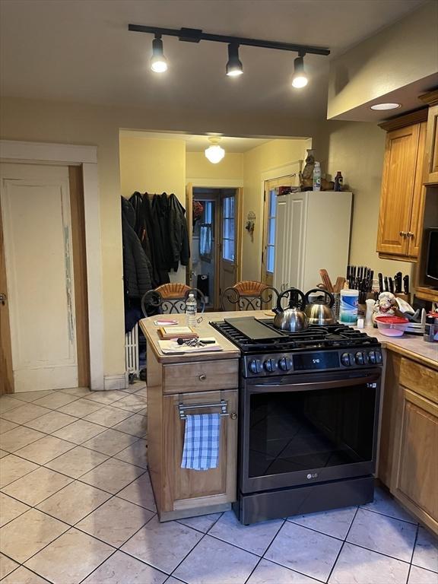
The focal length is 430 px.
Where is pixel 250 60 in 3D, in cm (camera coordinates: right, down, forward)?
(19, -138, 258)

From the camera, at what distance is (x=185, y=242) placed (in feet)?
16.5

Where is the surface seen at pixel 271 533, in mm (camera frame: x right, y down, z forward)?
(256, 1185, 2117)

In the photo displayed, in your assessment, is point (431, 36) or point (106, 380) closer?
point (431, 36)

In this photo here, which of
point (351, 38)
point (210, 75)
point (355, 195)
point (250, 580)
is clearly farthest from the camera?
point (355, 195)

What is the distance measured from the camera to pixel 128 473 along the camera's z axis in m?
2.63

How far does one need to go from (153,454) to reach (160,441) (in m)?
0.29

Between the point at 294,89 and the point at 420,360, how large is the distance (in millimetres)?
2143

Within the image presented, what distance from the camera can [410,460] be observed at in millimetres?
2145

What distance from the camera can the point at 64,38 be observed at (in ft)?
7.60

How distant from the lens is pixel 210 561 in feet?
6.35

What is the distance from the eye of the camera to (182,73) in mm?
2816

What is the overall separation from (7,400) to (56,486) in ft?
4.92

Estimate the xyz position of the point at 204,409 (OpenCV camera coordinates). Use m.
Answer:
(-0.07, 0.56, 2.04)

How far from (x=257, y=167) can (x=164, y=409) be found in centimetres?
432

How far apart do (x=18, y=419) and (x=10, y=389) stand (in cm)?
60

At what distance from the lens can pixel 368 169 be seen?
333cm

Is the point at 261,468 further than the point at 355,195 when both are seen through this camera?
No

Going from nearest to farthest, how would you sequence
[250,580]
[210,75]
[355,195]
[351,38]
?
[250,580] → [351,38] → [210,75] → [355,195]

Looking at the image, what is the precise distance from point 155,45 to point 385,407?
2235 millimetres

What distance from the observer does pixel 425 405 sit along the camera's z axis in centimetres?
203

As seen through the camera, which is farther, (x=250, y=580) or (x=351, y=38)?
(x=351, y=38)

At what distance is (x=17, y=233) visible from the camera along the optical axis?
3668 millimetres
